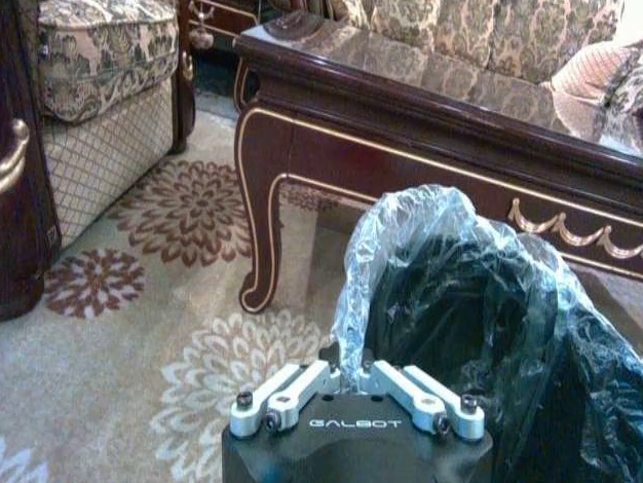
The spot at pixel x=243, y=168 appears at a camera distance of 73 centimetres.
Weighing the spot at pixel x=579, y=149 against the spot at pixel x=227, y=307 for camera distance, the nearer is the spot at pixel x=579, y=149.
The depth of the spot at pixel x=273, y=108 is 69 centimetres.
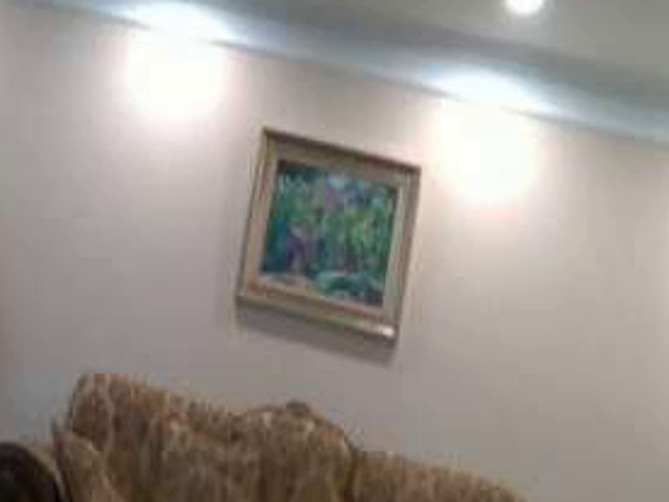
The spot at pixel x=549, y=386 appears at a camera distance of 380 centimetres.
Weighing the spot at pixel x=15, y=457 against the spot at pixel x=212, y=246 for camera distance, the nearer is the spot at pixel x=15, y=457.
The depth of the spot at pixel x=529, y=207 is 393 centimetres.
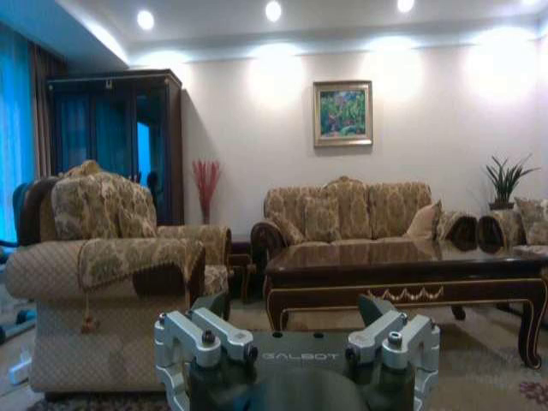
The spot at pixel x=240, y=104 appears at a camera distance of 375 centimetres.
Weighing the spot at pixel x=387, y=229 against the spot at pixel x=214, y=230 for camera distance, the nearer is the spot at pixel x=214, y=230.
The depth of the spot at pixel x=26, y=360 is 176 centimetres.
